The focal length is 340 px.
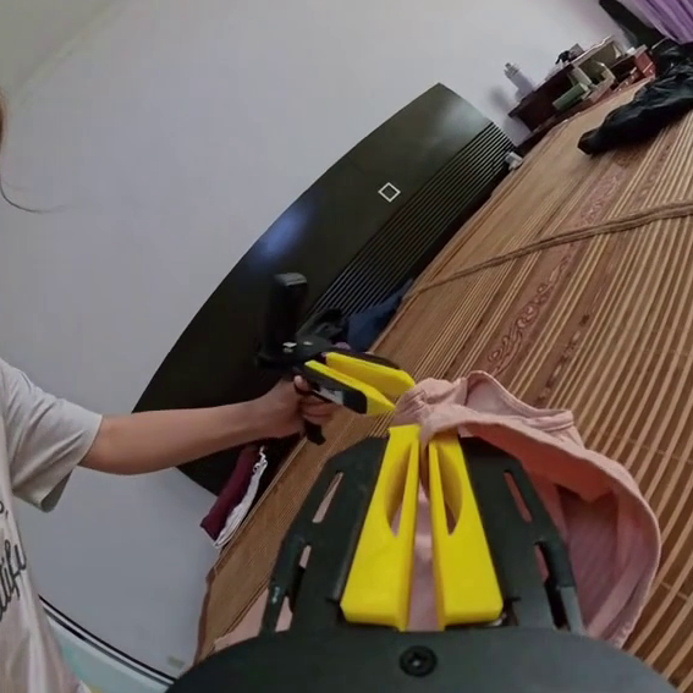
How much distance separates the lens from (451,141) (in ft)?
5.397

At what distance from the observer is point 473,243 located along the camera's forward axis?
97.4 centimetres

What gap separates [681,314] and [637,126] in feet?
1.911

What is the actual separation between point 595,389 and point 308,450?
678 millimetres

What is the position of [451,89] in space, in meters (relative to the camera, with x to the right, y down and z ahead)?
(0.541, -1.562, 1.698)

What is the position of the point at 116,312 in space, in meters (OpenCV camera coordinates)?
(-1.149, -0.191, 1.541)

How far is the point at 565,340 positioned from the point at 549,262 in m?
0.203

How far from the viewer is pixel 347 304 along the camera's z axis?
1594 mm

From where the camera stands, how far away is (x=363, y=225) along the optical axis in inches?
63.64

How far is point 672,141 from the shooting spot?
0.372m

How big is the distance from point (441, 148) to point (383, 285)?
83.6 cm

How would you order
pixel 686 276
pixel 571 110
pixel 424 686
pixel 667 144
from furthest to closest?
pixel 571 110 → pixel 667 144 → pixel 686 276 → pixel 424 686

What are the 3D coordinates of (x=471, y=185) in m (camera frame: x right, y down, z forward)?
(0.621, -0.872, 1.643)

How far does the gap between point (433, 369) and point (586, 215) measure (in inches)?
15.59

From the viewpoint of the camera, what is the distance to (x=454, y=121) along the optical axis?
165.2 centimetres

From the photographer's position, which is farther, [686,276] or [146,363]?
[146,363]

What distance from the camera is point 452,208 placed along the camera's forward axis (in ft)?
5.368

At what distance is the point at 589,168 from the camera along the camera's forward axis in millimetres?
619

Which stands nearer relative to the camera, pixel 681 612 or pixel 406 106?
pixel 681 612

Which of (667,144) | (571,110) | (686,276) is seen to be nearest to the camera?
(686,276)

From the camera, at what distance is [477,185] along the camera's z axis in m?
1.643

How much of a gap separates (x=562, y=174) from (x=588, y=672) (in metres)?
1.043

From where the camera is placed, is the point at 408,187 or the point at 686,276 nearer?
the point at 686,276
